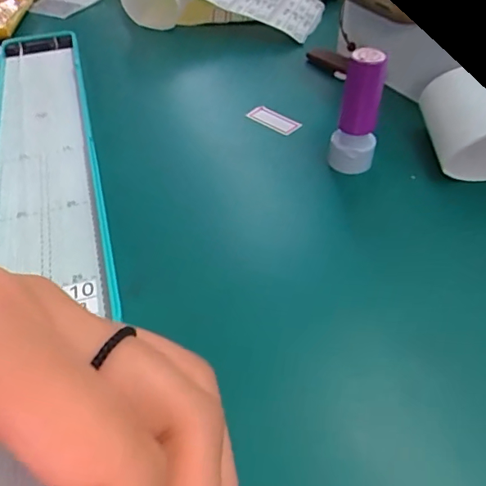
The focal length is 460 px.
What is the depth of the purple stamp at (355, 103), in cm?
23.5
